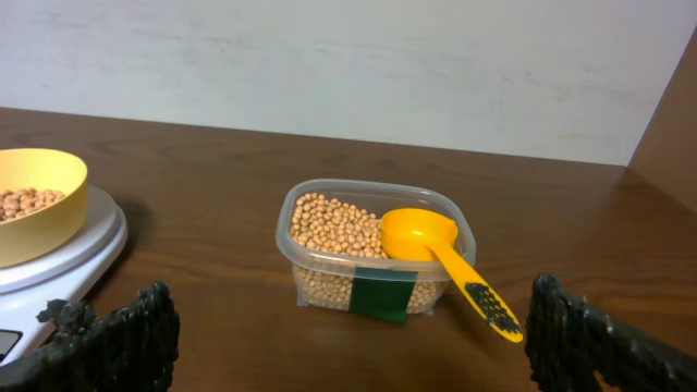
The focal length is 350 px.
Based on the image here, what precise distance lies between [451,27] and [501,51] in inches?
3.65

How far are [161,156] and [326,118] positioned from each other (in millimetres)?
263

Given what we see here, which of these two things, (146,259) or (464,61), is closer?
(146,259)

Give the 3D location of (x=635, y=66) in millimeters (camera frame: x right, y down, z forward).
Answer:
(481, -211, 580)

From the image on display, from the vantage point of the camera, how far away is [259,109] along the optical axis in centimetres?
59.2

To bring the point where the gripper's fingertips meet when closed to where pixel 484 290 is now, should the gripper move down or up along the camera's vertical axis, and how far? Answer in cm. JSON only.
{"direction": "down", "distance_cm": 2.7}

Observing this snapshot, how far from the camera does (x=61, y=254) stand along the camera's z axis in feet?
0.898

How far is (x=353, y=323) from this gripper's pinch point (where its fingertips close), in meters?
0.210

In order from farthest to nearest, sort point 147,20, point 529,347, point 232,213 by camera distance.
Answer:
point 147,20 > point 232,213 > point 529,347

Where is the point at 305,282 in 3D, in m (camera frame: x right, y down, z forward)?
(-0.031, 0.069, 0.278)

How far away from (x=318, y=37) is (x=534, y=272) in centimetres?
43.6

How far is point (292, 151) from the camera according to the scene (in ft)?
1.830

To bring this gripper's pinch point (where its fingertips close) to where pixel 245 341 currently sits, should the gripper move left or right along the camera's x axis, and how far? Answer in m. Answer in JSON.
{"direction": "left", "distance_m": 0.076}

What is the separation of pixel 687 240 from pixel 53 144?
0.901 metres

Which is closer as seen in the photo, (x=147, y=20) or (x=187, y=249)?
(x=187, y=249)

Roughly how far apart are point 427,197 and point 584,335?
27.4 cm

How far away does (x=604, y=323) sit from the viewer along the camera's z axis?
0.068 metres

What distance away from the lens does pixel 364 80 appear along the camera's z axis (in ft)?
1.882

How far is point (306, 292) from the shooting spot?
28.9cm

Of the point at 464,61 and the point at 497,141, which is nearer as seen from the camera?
the point at 464,61

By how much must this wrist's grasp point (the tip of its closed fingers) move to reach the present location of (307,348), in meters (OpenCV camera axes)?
(-0.028, 0.083, 0.173)

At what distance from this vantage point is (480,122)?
618 millimetres

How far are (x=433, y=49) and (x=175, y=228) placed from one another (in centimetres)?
45.2

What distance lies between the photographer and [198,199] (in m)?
0.424

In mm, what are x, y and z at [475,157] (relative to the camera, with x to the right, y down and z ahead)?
(229, -65, 621)

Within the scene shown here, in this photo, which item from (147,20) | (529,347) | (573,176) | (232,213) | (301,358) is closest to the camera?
(529,347)

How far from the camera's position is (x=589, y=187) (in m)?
0.573
